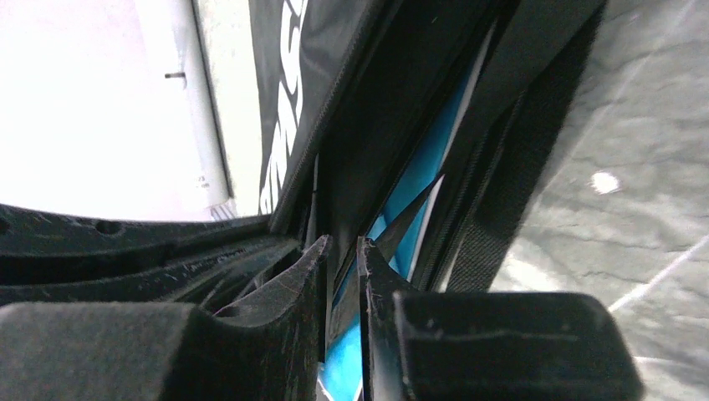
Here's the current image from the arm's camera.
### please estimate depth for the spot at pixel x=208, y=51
About 468mm.

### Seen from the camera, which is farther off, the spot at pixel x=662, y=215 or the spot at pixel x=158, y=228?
The spot at pixel x=158, y=228.

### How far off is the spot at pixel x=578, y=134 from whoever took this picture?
About 113mm.

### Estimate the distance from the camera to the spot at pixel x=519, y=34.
About 114mm.

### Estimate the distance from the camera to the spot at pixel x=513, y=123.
About 130mm.

